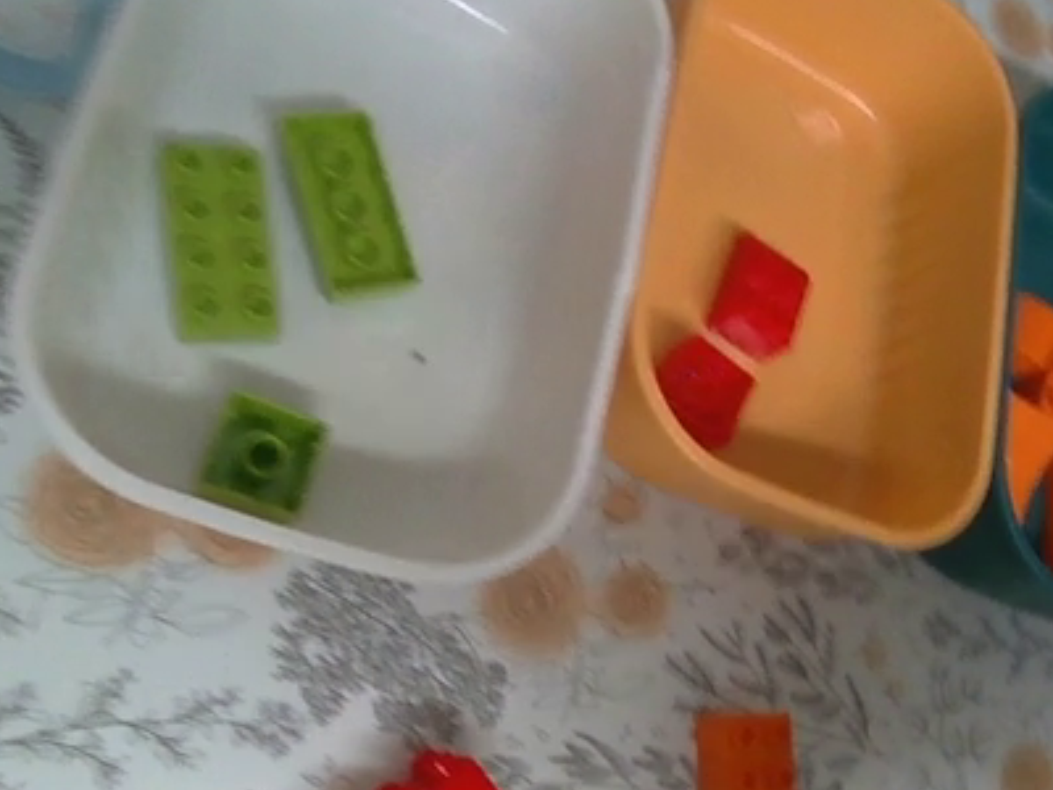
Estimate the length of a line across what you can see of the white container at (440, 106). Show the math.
Actual size ≈ 16.8 cm
Edges: (65, 135), (637, 265)
Size in the image = √((637 − 65)² + (265 − 135)²) = 587 px
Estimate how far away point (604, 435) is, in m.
0.381
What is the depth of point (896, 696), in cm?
43.9
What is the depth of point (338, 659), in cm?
33.4
